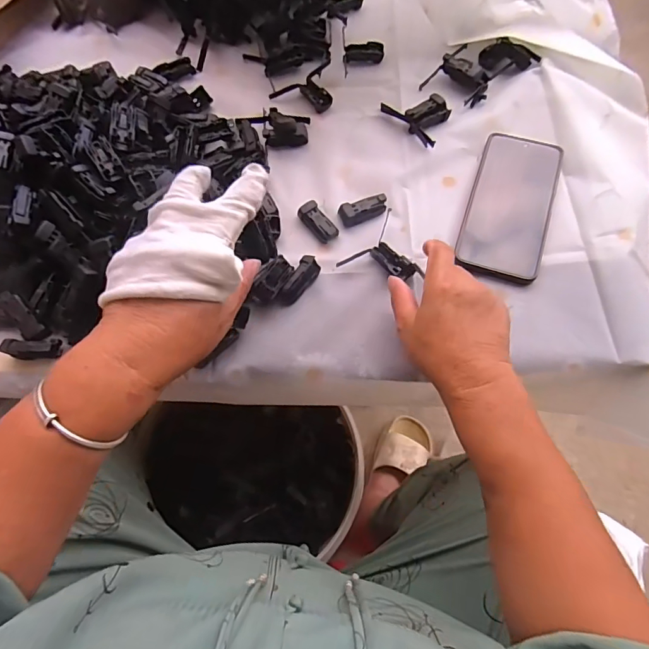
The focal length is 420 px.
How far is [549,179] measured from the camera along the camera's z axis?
0.431 meters

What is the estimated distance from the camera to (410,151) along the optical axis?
45.4 cm

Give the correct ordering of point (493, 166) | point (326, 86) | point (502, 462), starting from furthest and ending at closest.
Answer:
point (326, 86) → point (493, 166) → point (502, 462)

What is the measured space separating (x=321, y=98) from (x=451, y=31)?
17.3 centimetres

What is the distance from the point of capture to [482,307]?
1.033 ft

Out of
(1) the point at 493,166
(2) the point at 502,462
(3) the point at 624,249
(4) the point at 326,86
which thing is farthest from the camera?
(4) the point at 326,86

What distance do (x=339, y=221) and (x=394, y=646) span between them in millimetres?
346

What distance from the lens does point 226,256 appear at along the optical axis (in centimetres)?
26.0

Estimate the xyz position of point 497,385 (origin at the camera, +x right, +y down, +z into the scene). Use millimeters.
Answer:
(122, 43, 297)

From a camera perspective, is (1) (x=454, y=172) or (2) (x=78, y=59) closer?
(1) (x=454, y=172)

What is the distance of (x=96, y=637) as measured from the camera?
21.9 cm

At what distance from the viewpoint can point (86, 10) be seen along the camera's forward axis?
0.553 meters

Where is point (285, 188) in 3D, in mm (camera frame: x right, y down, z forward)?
(-42, -145, 455)

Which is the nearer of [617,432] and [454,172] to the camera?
[617,432]

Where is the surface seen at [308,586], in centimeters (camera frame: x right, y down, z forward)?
(-1.2, 20.5, 33.1)

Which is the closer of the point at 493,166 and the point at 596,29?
the point at 493,166

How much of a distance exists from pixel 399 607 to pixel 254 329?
25.8cm

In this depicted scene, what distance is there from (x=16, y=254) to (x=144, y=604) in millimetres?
319

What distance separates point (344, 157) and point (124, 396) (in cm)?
32.9

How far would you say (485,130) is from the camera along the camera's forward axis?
45.8 cm

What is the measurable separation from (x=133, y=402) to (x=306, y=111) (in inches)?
15.04

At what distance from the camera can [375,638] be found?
24.0 centimetres

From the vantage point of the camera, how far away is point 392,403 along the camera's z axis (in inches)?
15.31
